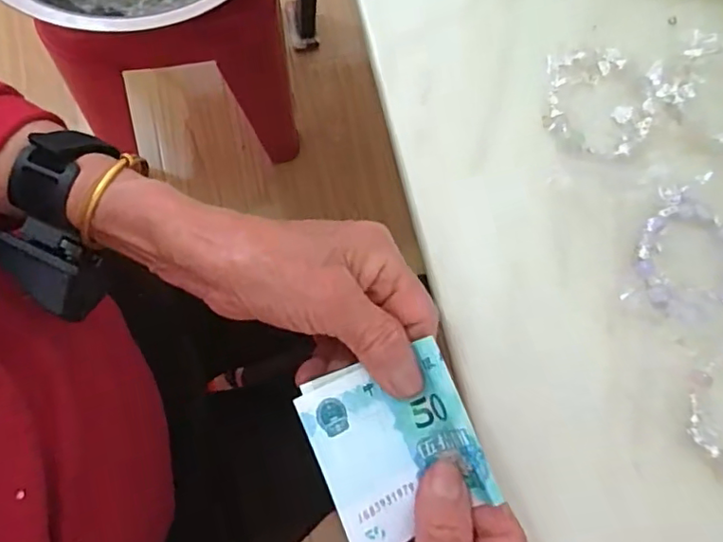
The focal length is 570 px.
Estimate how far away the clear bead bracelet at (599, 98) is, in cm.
32.7
